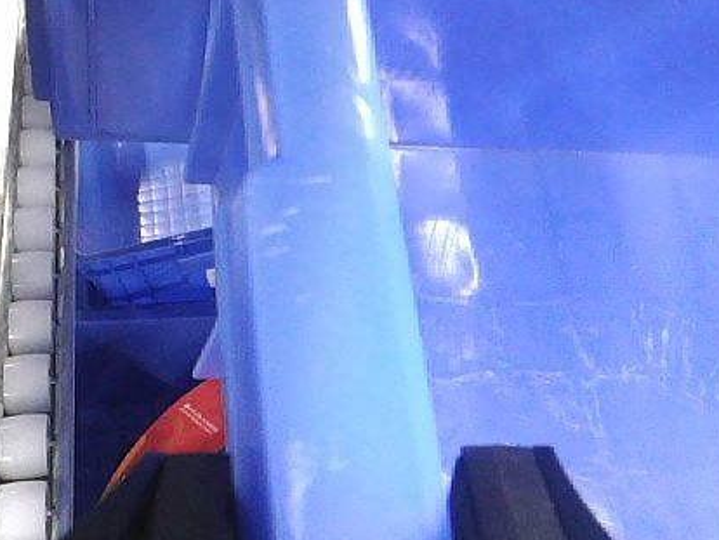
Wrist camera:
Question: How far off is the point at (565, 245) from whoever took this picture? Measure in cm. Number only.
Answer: 33.2

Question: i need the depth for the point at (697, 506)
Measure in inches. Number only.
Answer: 11.9

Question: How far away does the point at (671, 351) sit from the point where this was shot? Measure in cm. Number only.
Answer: 32.4

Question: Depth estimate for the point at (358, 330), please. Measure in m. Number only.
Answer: 0.104

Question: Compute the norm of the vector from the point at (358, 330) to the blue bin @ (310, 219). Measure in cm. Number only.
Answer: 1.7

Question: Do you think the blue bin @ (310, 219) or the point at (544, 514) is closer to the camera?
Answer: point at (544, 514)

